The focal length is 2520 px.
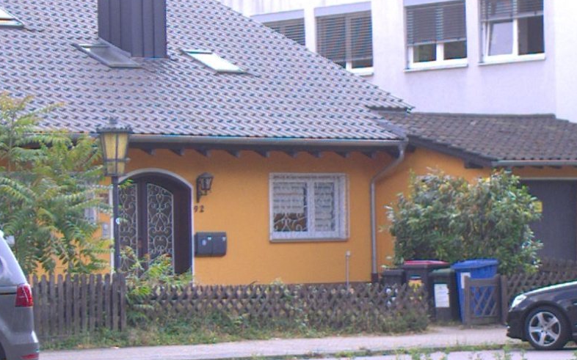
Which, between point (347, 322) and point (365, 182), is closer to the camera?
point (347, 322)

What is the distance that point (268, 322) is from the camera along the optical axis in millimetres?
37424

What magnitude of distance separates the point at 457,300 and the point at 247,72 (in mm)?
10140

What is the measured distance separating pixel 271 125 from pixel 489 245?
6.32m

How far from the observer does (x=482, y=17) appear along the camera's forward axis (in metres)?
61.1

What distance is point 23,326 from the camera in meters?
23.0

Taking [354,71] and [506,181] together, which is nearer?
[506,181]

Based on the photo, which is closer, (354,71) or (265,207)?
(265,207)

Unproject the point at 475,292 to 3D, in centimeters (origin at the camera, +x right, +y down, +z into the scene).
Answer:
(308, 185, 4180)

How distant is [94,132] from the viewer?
3687 centimetres

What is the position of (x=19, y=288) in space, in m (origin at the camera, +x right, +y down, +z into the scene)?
(-2.44, 0.97, 22.70)

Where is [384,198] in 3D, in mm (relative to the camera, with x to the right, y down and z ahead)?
(1889, 359, 49992)

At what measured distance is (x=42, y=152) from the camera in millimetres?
36039

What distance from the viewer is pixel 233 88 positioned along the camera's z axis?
4865 cm

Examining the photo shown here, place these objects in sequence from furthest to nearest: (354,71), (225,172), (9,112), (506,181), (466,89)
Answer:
(466,89) → (354,71) → (225,172) → (506,181) → (9,112)

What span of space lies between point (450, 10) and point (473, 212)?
66.5 feet

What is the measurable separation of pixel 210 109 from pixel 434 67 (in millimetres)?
16325

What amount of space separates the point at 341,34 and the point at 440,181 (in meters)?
21.7

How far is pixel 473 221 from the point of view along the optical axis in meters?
42.4

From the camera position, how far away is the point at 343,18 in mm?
64867

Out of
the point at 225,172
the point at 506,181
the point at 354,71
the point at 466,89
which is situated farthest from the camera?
the point at 466,89

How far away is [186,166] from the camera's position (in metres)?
46.6

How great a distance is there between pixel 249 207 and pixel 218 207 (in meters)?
0.79
